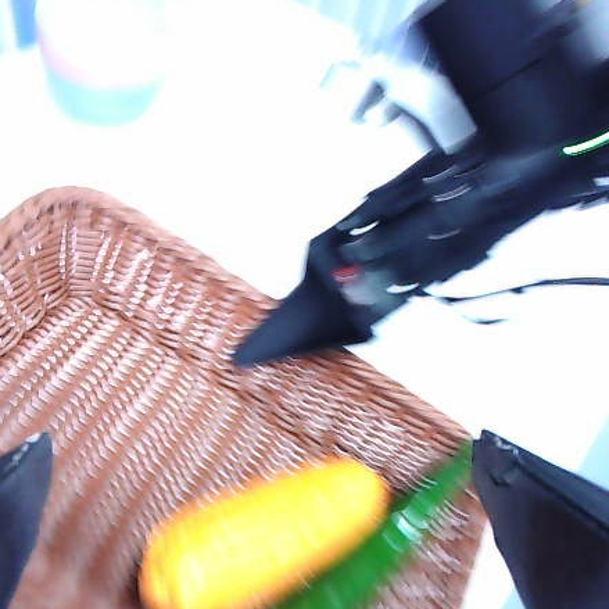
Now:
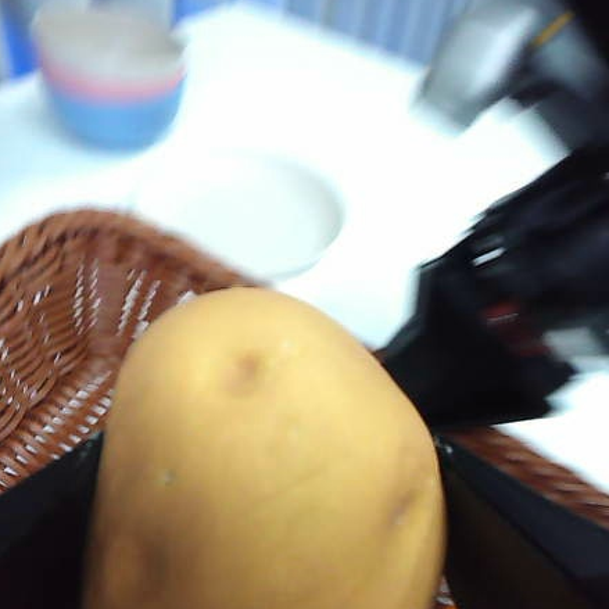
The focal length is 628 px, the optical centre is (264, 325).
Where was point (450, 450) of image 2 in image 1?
on the gripper
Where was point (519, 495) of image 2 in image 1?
on the gripper
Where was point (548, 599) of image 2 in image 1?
on the gripper
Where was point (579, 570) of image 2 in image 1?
on the gripper
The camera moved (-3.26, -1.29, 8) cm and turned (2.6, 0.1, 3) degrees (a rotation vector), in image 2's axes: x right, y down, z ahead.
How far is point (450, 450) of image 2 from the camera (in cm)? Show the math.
In image 1: it moves with the camera, so can't triangulate
Estimated depth: about 12.0 cm
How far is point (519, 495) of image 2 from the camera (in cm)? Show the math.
In image 1: it moves with the camera, so can't triangulate
Estimated depth: about 10.1 cm
